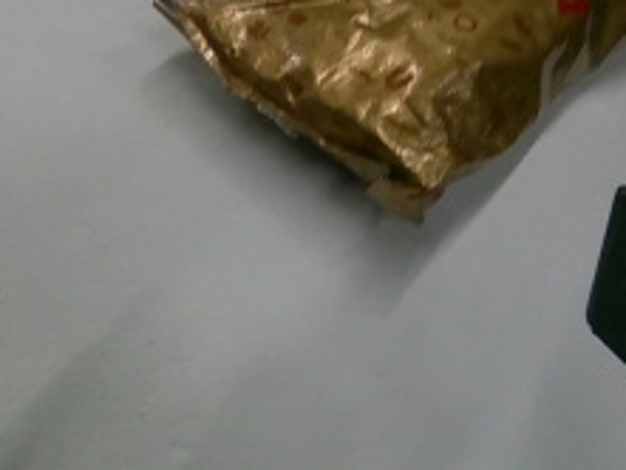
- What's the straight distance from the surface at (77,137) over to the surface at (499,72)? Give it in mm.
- approx. 108 mm
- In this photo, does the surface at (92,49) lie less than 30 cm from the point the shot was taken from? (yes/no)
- yes
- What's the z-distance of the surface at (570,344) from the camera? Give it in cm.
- approx. 15.2 cm
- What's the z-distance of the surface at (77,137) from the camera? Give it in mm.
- approx. 154 mm
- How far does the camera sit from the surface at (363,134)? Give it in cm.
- approx. 14.1 cm
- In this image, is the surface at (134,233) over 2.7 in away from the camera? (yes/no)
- yes
